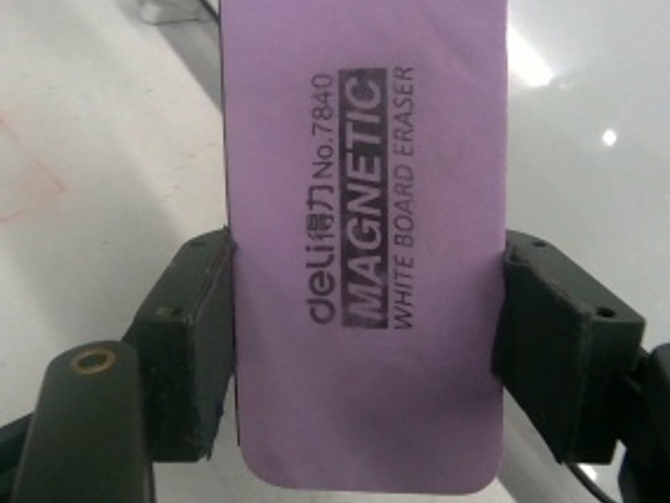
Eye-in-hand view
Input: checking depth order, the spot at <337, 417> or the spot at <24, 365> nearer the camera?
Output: spot at <337, 417>
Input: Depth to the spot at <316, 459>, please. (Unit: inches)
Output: 3.8
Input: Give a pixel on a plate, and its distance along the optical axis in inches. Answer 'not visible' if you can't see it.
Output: not visible
